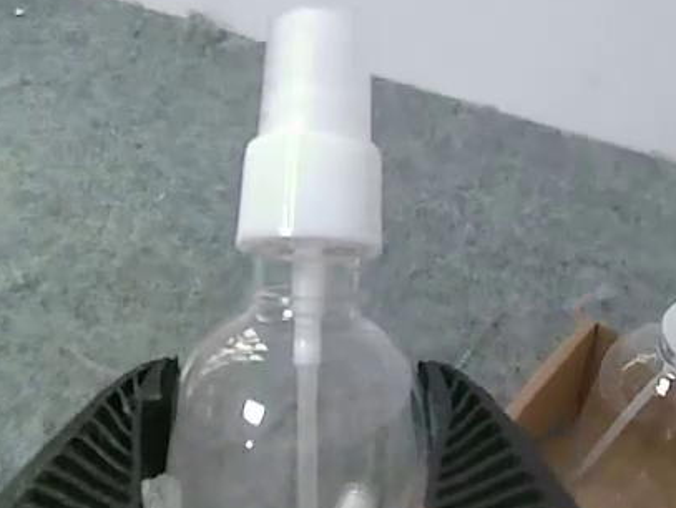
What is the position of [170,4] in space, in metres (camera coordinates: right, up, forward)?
(-0.121, 0.181, 0.535)

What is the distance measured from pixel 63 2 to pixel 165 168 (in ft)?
0.68

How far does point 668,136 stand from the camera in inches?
16.71

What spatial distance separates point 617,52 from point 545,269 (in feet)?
0.44

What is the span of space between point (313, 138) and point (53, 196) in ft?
1.04

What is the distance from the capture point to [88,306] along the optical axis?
13.72 inches

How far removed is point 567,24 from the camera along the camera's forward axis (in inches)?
16.07

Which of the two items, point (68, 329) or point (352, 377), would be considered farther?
point (68, 329)

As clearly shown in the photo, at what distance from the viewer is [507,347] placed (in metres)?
0.34

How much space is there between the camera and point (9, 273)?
364 mm

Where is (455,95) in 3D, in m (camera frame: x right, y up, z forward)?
(0.073, 0.098, 0.462)

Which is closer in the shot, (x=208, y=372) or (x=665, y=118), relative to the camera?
(x=208, y=372)

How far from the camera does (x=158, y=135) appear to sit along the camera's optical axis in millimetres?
430

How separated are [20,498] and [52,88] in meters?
0.42

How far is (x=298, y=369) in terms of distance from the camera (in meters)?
0.12

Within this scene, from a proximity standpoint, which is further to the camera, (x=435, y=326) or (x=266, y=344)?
(x=435, y=326)

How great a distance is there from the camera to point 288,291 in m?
0.12
